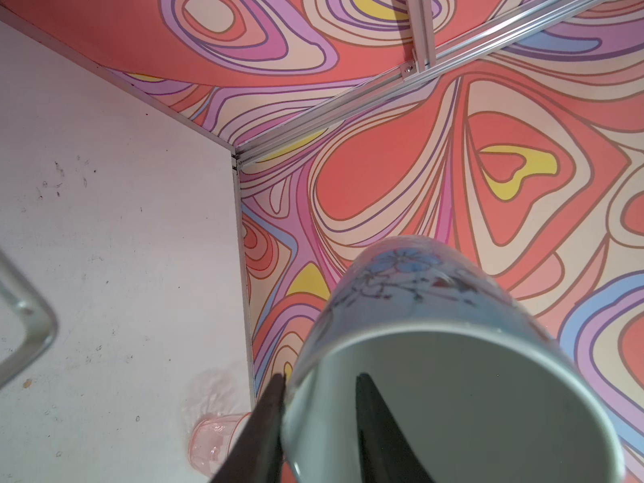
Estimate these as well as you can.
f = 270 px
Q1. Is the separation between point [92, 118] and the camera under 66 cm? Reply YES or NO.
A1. YES

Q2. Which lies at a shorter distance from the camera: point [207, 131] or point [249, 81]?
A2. point [249, 81]

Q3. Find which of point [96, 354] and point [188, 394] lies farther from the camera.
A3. point [188, 394]

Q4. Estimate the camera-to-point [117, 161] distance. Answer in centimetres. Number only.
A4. 39.7

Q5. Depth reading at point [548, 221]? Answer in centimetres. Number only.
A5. 40.1

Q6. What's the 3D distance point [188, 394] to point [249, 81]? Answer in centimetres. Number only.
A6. 51.1

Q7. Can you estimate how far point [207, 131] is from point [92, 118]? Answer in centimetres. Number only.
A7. 23.4

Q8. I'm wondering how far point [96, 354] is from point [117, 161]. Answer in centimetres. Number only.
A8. 25.0

